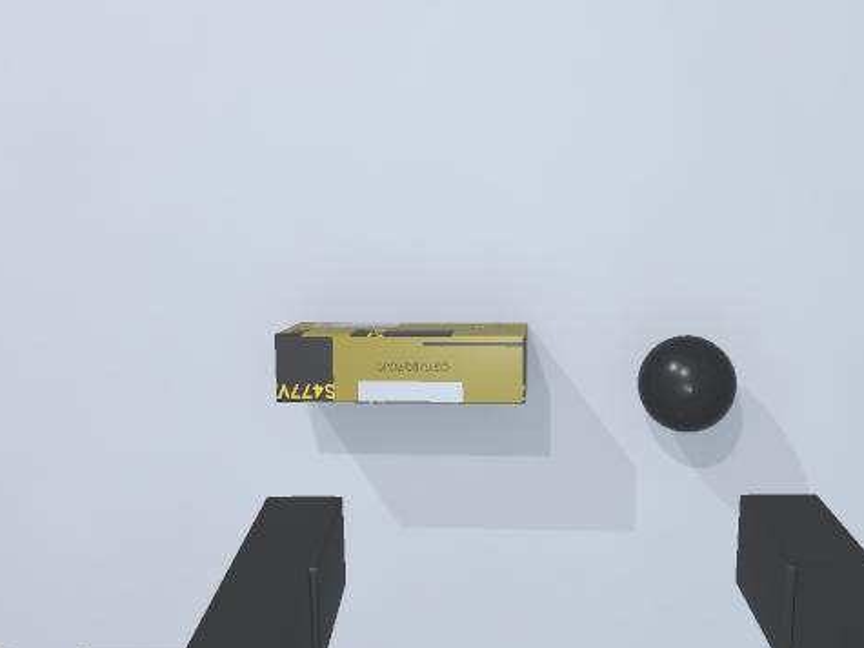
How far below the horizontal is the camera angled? Roughly 80 degrees
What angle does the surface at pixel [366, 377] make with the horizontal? Roughly 0 degrees
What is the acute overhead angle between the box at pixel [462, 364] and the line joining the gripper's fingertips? Roughly 0 degrees
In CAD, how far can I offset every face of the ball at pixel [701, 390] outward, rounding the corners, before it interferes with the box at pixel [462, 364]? Roughly 1.8in
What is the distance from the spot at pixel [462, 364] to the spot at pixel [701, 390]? Roughly 3.7in
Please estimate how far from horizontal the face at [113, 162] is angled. Roughly 0 degrees
